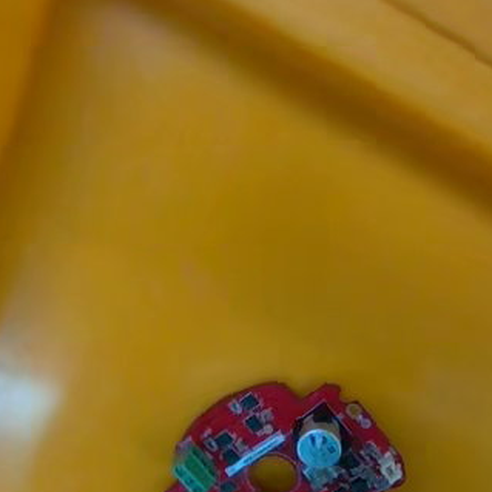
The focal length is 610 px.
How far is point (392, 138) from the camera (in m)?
0.195
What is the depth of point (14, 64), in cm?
18.0
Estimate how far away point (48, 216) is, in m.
0.204
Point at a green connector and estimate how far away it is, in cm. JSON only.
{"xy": [190, 468], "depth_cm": 23.1}
